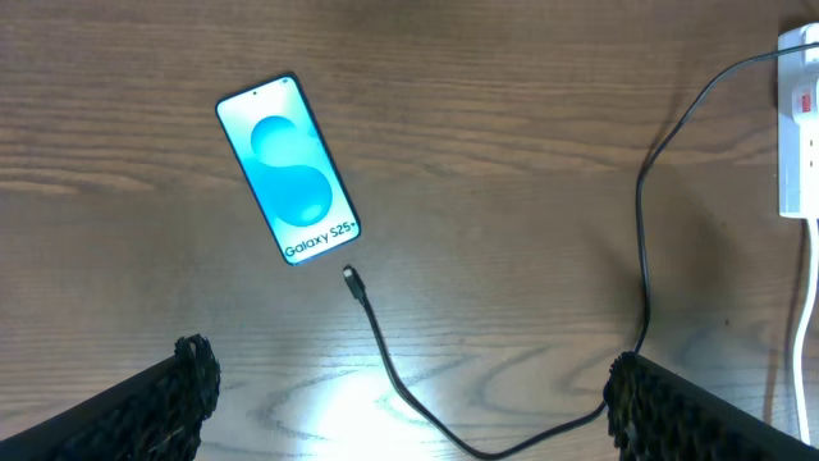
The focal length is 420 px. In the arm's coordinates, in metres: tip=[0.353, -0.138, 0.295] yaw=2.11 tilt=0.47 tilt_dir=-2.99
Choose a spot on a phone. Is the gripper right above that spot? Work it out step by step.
Phone: at (265, 114)
Going straight down, the gripper lands at: (350, 257)
Error right in the image ≈ -0.075 m
Error up in the image ≈ 0.126 m
Image right, in the arm's axes = (cos(yaw), sin(yaw)) = (cos(2.11), sin(2.11)) = (-0.513, 0.858)
Image up, in the arm's axes = (-sin(yaw), cos(yaw)) = (-0.858, -0.513)
Move = error right × image right + error up × image up = -0.075 × (-0.513, 0.858) + 0.126 × (-0.858, -0.513) = (-0.070, -0.129) m
Goal = tip + move = (0.353, -0.138) + (-0.070, -0.129) = (0.283, -0.267) m
Distance to move = √((-0.070)² + (-0.129)²) = 0.147 m
Lined up (within 0.02 m)? 0.147 ≥ 0.02, so no
